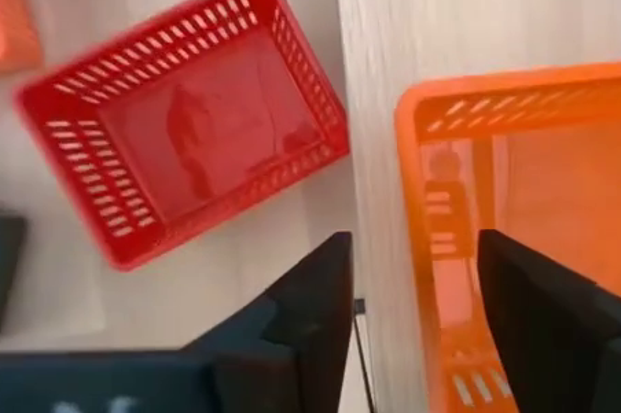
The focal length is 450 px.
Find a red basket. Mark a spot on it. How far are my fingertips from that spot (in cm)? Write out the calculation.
Where the fingertips would meet: at (416, 256), depth ~ 10.9 cm
Red basket: at (187, 120), depth ~ 29.5 cm
Forward = object depth - fingertip depth = 29.5 - 10.9 = 18.6 cm
Right of the fingertips ~ -13.4 cm
Down from the fingertips ~ -5.9 cm
Straight-line distance = sqrt(forward**2 + right**2 + down**2) = sqrt(18.6**2 + (-13.4)**2 + (-5.9)**2) = 23.7 cm
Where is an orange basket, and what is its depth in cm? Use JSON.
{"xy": [612, 172], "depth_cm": 18.5}
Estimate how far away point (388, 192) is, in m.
0.165
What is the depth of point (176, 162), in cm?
29.6
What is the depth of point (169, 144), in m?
0.295
